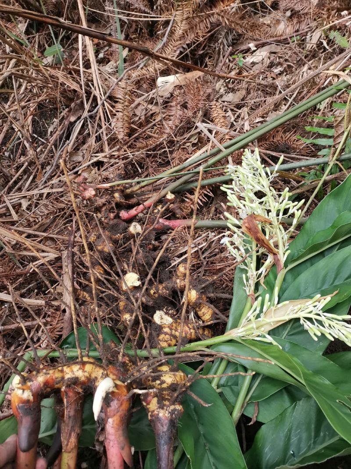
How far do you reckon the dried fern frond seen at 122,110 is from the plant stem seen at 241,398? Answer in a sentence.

The distance of the dried fern frond seen at 122,110 from the plant stem seen at 241,398 is about 54.0 cm.

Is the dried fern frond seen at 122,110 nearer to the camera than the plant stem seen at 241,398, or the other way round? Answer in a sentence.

Between the plant stem seen at 241,398 and the dried fern frond seen at 122,110, the one that comes first in depth is the plant stem.

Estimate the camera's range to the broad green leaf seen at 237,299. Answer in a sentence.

The distance from the camera to the broad green leaf seen at 237,299 is 53.5 cm.

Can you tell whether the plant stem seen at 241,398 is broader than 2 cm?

Nope.

